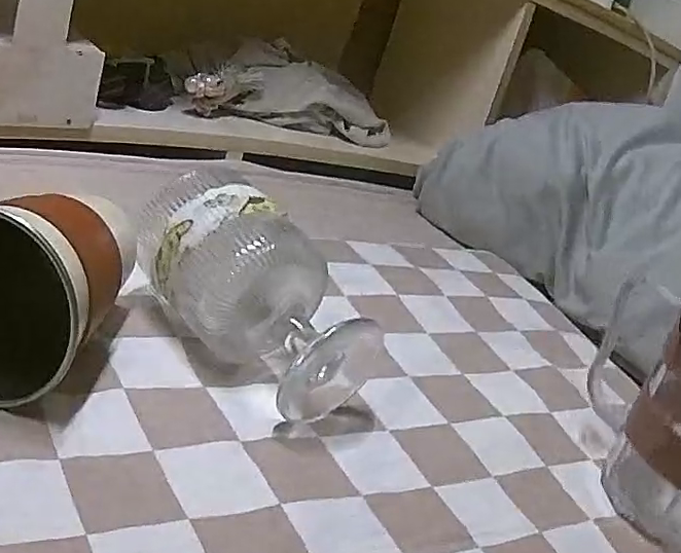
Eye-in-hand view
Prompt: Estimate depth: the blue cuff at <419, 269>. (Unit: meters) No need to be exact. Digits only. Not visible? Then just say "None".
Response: None

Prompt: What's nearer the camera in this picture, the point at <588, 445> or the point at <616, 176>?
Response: point at <588, 445>

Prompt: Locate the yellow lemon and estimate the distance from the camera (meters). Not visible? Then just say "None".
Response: None

